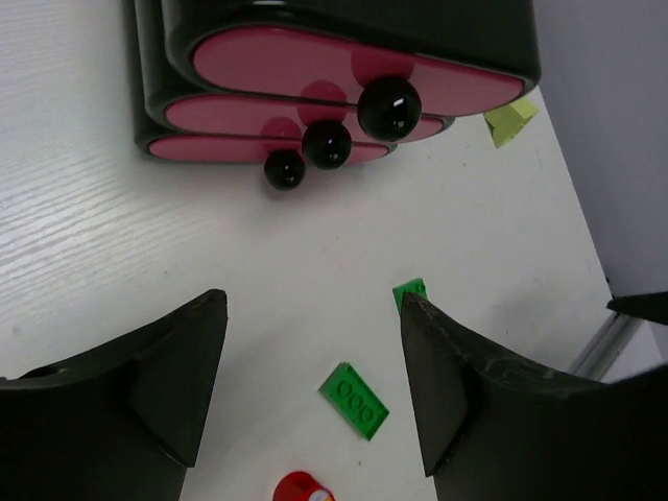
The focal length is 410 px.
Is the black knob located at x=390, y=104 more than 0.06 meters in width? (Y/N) N
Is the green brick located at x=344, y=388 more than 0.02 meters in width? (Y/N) Y
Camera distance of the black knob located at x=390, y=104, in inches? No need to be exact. 7 inches
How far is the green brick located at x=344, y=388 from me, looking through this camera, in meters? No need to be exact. 0.34 meters
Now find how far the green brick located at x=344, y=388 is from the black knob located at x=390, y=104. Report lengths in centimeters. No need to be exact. 24 centimeters
